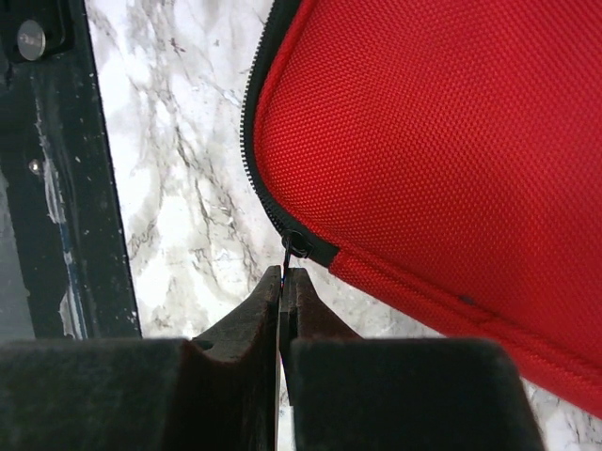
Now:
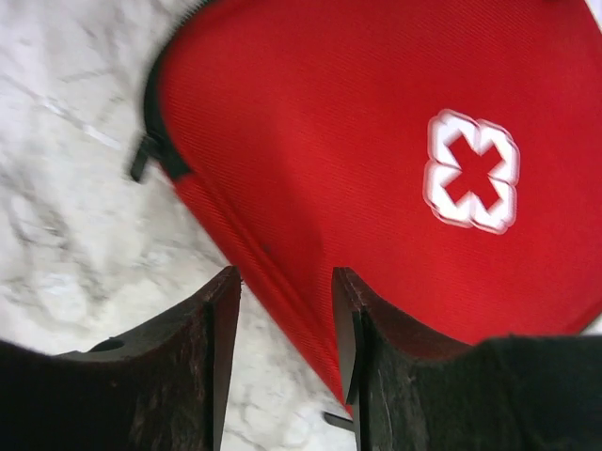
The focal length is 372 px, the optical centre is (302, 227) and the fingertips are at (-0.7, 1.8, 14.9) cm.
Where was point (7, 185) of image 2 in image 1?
[197, 169]
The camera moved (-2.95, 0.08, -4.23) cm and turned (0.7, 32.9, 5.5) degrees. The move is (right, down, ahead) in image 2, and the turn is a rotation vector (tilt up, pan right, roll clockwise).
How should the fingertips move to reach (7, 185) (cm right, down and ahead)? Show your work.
Match in image 1: (197, 169)
Lens distortion: small
Without the rotation = (197, 169) rotated by (-0.7, -32.9, -5.5) degrees = (-129, 177)
Shift in x = -129 − 7 = -136 px
Pixels from centre = -129 − 302 = -431 px
Depth = (focal length × move right − pixels from centre × move ahead) ÷ shift = (372 × (-2.95) − (-431) × (-4.23)) ÷ (-136) = (-1097.4 − 1823.13) ÷ (-136) = -2920.53 ÷ (-136) = 21.5 cm
Right of the camera ≈ -17.4 cm
Down from the camera ≈ -2.4 cm
From the fingertips = (right, down, depth) − fingertips = (-17.4, -2.4, 21.5) − (-0.7, 1.8, 14.9) = (-16.7, -4.2, 6.6) cm
Between the fingers? no
